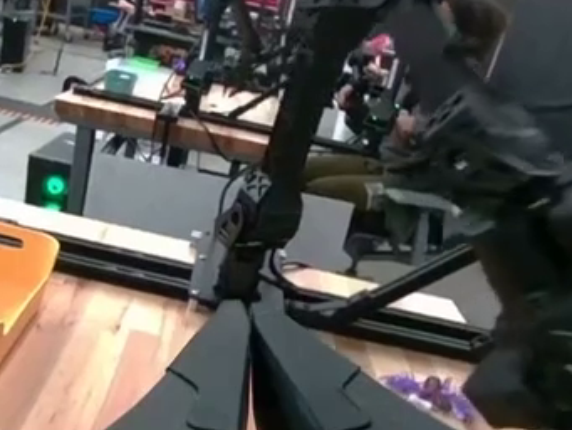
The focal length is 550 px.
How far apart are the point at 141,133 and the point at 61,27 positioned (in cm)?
424.4

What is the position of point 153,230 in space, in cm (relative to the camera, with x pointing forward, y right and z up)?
(162.8, -40.9, -4.9)

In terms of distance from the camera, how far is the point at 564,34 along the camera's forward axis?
360.8 cm

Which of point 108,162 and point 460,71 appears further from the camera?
point 108,162

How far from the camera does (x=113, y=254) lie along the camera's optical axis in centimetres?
72.8

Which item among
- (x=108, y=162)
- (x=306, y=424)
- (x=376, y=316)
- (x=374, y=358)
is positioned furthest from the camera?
(x=108, y=162)

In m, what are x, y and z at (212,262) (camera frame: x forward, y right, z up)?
(0.764, -0.107, -0.068)

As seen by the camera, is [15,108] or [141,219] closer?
[141,219]

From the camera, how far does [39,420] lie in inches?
17.48

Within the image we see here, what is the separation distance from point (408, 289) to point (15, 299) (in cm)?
48.0

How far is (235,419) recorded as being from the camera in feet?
0.200

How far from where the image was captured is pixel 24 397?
18.31 inches

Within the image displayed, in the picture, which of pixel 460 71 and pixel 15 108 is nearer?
pixel 460 71

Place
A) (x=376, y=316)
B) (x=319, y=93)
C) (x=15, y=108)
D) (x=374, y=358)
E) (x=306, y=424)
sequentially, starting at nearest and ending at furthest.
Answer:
(x=306, y=424), (x=319, y=93), (x=374, y=358), (x=376, y=316), (x=15, y=108)

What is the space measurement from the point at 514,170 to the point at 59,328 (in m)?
0.467

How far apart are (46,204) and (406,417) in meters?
2.305

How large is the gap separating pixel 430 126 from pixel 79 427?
386 millimetres

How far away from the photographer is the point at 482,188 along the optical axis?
404 mm

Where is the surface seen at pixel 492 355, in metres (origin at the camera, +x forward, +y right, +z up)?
(0.391, 0.139, -0.096)

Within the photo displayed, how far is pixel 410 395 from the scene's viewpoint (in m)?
0.641

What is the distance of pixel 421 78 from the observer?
1.530 feet

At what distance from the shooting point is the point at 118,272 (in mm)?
691

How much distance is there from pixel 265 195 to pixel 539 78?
357.7 centimetres
